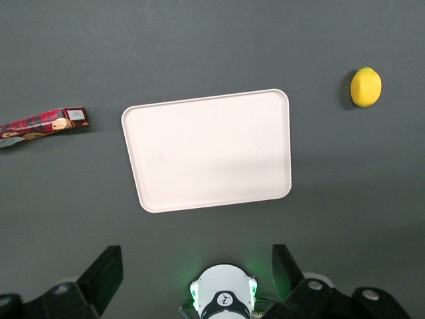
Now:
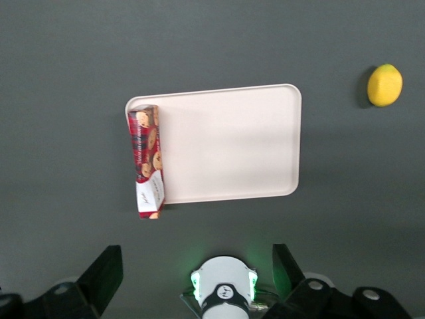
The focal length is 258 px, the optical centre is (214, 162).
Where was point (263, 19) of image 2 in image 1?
[249, 31]
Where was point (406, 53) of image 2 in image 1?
[382, 57]
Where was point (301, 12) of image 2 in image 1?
[282, 23]
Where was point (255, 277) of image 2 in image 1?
[255, 285]
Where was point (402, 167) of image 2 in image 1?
[392, 165]
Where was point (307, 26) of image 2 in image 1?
[289, 36]
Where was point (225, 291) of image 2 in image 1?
[225, 298]
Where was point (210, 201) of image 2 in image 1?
[207, 207]
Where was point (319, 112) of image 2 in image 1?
[307, 115]
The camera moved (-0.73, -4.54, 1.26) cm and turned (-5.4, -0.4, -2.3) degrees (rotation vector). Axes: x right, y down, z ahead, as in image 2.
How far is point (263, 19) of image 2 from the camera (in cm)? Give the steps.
Match in image 1: (249, 31)
Lens distortion: small
Without the rotation = (249, 31) rotated by (5.4, 0.4, 2.3) degrees = (259, 0)
Disparity in y = 0 - 19 = -19 px
Pixels from centre = 0 - 162 = -162 px
Depth = (focal length * move down - pixels from centre * move ahead) / disparity = (258 * (-4.54) - (-162) * 1.26) / (-19) = (-1171.32 - (-204.12)) / (-19) = -967.2 / (-19) = 50.9 cm
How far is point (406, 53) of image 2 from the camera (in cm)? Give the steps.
Match in image 1: (382, 57)
Lens distortion: small
Without the rotation = (382, 57) rotated by (5.4, 0.4, 2.3) degrees = (397, 34)
Disparity in y = 34 - 53 = -19 px
Pixels from centre = 34 - 162 = -128 px
Depth = (focal length * move down - pixels from centre * move ahead) / disparity = (258 * (-4.54) - (-128) * 1.26) / (-19) = (-1171.32 - (-161.28)) / (-19) = -1010.04 / (-19) = 53.2 cm
